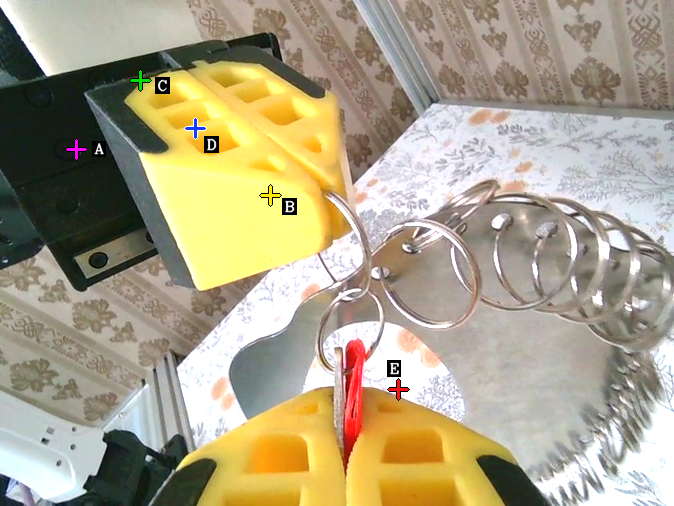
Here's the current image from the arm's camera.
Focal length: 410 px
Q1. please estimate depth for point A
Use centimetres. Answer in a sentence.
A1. I'd say 11.8 centimetres.

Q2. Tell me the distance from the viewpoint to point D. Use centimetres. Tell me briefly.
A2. 9.2 centimetres, roughly.

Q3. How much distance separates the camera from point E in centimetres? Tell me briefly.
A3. Roughly 45.3 centimetres.

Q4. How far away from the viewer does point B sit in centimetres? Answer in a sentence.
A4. Point B sits about 8.2 centimetres away.

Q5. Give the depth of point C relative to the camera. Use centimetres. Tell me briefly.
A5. Roughly 10.6 centimetres from the viewpoint.

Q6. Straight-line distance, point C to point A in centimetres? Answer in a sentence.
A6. I'd say 3.1 centimetres.

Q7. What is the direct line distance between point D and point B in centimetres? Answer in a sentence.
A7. That's roughly 2.7 centimetres.

